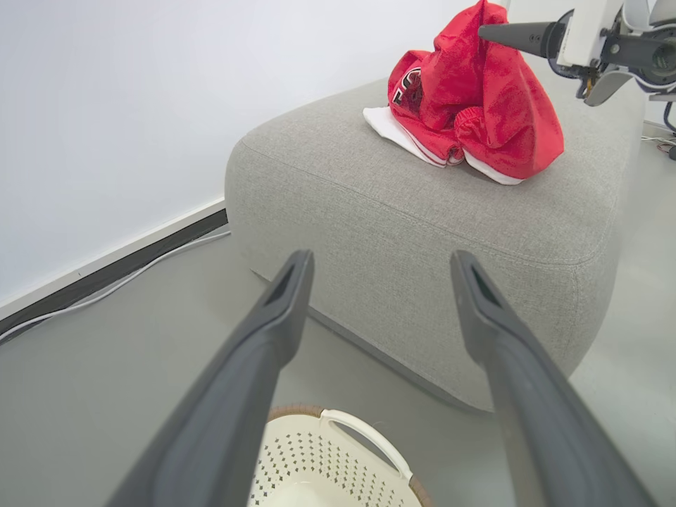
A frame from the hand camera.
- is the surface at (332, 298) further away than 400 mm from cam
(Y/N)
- Y
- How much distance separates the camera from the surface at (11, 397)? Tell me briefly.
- 538 mm, roughly.
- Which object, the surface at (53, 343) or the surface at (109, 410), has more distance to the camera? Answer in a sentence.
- I'd go with the surface at (53, 343).
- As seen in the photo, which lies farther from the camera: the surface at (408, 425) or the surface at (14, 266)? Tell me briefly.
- Looks like the surface at (14, 266).
